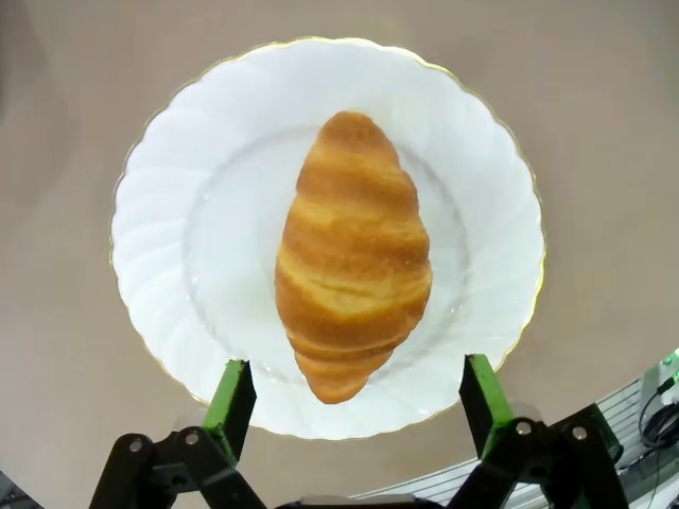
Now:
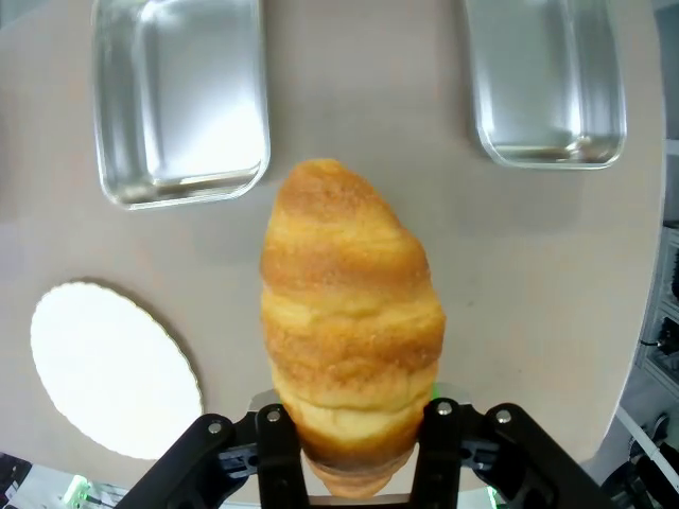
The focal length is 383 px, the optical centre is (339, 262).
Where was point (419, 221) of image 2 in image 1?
out of view
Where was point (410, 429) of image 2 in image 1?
on the gripper
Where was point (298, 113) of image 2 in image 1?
out of view
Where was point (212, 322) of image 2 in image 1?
[523, 51]
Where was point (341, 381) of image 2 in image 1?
moved
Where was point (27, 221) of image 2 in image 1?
[64, 53]
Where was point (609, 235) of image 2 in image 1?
out of view
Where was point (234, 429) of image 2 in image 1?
on the gripper
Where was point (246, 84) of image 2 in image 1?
out of view
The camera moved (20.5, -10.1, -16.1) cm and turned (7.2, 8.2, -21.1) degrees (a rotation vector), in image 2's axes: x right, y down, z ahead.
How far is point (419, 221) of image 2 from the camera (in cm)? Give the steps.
Match in image 1: out of view, so can't triangulate
Depth ~ 30.0 cm
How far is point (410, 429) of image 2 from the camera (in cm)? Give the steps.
Match in image 1: it moves with the camera, so can't triangulate
Depth ~ 10.2 cm
